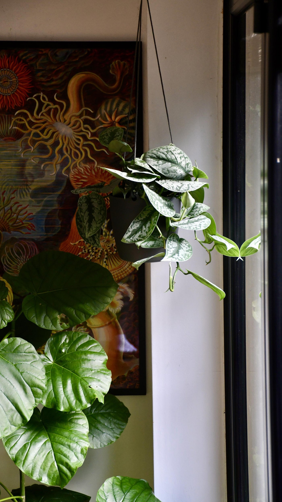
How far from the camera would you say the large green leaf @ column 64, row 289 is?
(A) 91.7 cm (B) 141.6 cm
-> (A)
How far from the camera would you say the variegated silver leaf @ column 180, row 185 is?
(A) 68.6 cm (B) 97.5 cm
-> (A)
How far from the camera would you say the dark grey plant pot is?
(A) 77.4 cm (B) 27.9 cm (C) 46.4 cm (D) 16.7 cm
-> (A)
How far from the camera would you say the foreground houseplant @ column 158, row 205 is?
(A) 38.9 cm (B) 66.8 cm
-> (B)
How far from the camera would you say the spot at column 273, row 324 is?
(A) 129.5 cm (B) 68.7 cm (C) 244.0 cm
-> (B)
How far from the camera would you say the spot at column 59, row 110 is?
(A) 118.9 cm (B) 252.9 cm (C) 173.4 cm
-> (A)
